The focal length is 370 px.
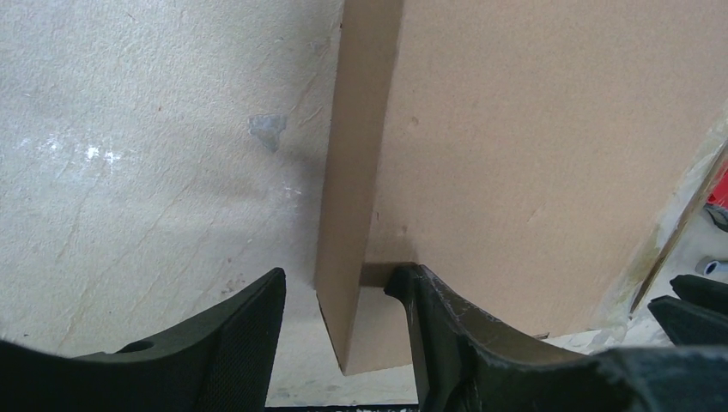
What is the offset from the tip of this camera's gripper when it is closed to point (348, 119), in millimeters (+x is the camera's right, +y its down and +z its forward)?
(0, -60, 1)

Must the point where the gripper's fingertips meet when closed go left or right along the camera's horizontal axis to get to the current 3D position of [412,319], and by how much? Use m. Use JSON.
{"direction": "right", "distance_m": 0.024}

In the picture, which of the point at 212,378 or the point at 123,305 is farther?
the point at 123,305

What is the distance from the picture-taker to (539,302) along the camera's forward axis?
183mm

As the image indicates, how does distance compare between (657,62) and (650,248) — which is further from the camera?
(650,248)

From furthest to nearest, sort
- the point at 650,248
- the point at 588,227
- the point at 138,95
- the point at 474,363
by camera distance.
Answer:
the point at 650,248, the point at 588,227, the point at 138,95, the point at 474,363

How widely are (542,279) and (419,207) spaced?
0.084 meters

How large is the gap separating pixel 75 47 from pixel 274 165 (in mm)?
83

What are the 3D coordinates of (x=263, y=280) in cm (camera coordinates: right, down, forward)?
(-3.6, 2.4, 12.4)

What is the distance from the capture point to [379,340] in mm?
156

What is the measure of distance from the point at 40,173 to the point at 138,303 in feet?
0.239

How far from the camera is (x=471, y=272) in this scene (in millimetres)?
157

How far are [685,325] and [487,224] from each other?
143 millimetres

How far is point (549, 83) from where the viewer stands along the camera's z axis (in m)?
0.131

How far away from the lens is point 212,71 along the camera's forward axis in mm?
148

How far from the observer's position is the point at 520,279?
170 millimetres

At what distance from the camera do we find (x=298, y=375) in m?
0.242

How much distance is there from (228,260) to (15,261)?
0.085 m

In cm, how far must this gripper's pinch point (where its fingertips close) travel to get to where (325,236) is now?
4.1

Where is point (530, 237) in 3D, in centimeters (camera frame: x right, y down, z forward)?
(7.0, 1.2, 16.1)

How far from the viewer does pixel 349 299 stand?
0.490 ft

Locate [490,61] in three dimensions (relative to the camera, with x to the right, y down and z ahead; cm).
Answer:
(4.0, -4.8, 12.0)

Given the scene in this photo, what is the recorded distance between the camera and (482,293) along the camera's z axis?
0.165 m

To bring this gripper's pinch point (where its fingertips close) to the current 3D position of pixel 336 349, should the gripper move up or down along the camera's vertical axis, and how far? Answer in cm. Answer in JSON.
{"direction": "down", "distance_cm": 3.8}

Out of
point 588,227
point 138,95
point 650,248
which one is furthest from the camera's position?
point 650,248

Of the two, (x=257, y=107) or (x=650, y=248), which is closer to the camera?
(x=257, y=107)

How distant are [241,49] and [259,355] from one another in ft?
0.383
